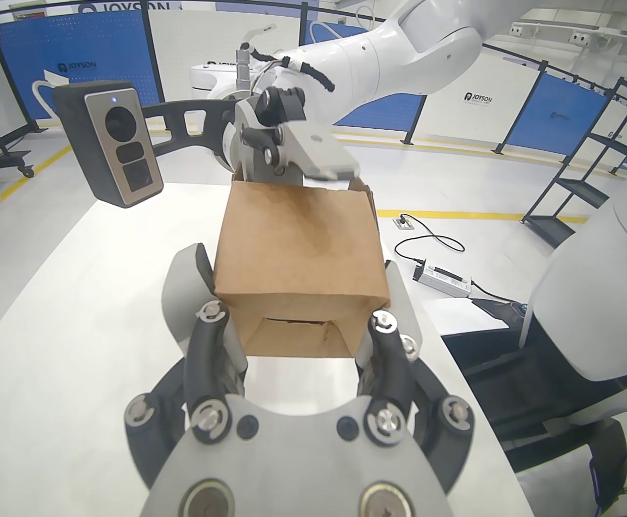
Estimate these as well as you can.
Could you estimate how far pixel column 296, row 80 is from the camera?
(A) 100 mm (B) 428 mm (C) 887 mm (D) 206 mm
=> D
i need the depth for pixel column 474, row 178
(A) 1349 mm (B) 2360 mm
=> B
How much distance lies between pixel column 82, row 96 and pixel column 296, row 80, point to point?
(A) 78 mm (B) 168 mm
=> B
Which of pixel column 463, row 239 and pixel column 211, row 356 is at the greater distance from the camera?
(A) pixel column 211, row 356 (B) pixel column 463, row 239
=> B
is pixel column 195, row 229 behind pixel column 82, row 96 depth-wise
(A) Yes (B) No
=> A
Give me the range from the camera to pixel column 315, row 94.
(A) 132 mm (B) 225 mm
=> B
